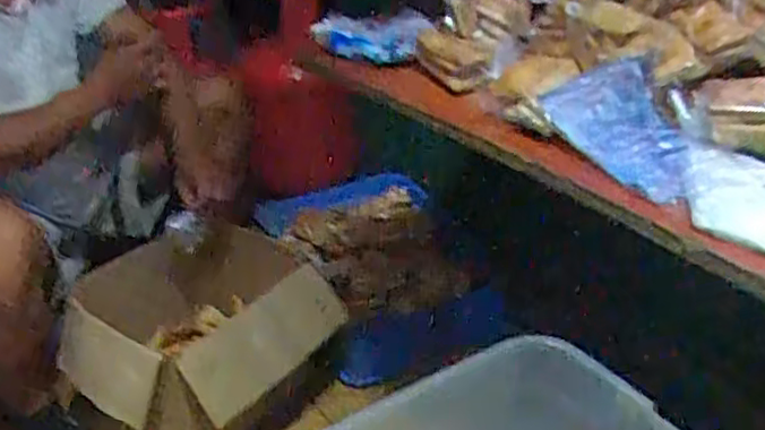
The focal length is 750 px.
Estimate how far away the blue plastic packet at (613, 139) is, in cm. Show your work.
Endpoints: (603, 63), (668, 203)
True span ≈ 12.5 cm
Span in the image = √((668 - 603)² + (203 - 63)²) = 154 px
Distance = focal length · true span / span in the image = 750 · 12.5 / 154 = 60.9 cm
